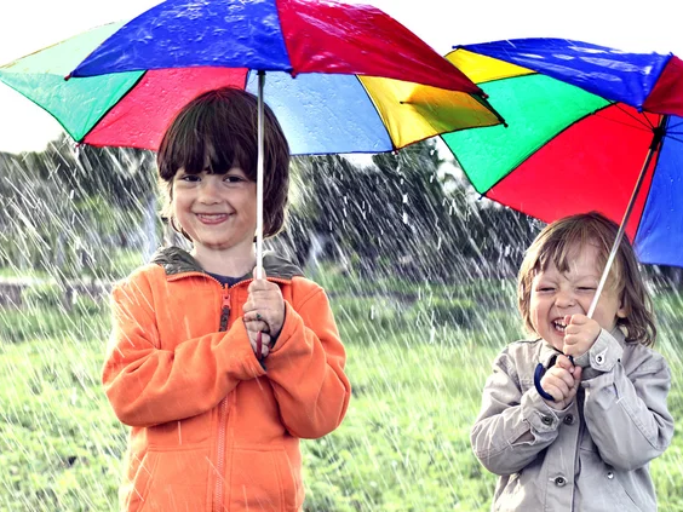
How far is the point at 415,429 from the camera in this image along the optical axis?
745 centimetres

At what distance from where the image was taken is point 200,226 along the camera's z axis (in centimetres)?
313

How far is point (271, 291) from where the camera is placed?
2.94 metres

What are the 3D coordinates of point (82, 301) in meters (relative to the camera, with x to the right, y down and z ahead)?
(-3.34, 0.59, 13.82)

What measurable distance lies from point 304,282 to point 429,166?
578 inches

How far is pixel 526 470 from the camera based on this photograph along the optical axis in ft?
10.5

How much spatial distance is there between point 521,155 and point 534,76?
30cm

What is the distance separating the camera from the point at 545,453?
3.17 metres

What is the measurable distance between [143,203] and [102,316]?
8343mm

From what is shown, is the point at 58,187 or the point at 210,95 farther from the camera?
the point at 58,187

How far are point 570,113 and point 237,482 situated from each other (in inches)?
66.6

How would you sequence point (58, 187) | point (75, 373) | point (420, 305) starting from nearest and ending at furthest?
point (75, 373) < point (420, 305) < point (58, 187)

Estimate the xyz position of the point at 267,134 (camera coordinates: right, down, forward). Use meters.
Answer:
(-0.22, -0.36, 3.19)

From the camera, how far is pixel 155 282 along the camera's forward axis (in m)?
3.10

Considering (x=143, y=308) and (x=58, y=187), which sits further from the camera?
(x=58, y=187)

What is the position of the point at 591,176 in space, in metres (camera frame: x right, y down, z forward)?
(0.88, -0.28, 3.78)

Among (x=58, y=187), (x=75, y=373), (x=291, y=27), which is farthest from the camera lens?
(x=58, y=187)

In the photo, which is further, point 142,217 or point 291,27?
point 142,217

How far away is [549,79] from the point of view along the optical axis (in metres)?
3.61

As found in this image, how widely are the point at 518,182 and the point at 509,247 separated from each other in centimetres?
1451

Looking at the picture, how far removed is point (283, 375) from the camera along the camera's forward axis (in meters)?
2.96

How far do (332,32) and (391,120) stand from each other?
34.4 inches

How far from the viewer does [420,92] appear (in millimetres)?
3521
